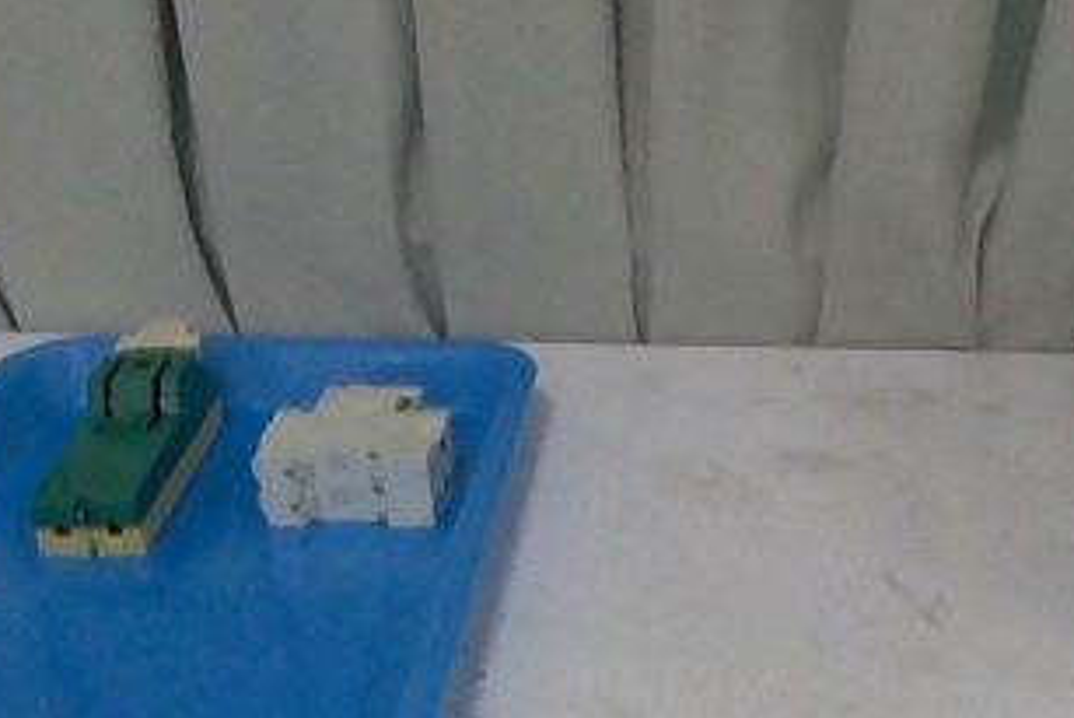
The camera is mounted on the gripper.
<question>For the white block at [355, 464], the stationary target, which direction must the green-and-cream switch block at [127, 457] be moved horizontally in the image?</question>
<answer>right</answer>
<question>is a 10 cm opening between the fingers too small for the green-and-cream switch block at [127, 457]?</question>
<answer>no</answer>
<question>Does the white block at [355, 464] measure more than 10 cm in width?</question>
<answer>no</answer>
